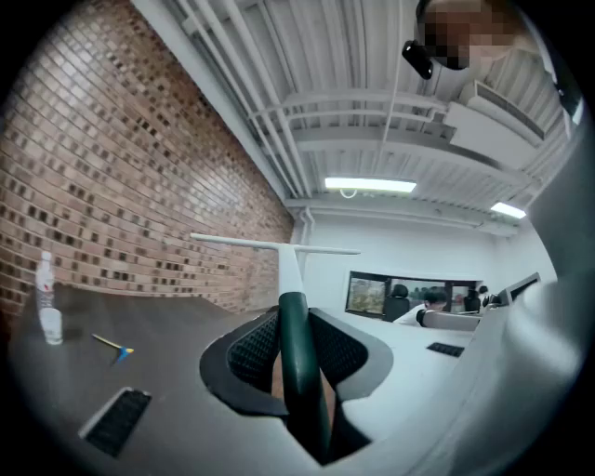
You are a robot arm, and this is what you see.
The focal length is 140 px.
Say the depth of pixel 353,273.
372.6 centimetres.
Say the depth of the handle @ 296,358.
7.3 centimetres.
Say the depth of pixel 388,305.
312.5 centimetres.
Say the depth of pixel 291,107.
144.5 centimetres.
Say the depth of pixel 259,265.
301.2 centimetres.
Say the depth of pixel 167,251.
125.1 centimetres.
